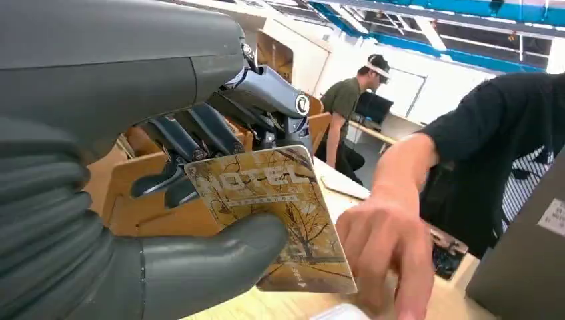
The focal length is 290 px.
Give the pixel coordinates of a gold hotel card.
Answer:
(304, 227)

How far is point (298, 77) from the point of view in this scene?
0.621m
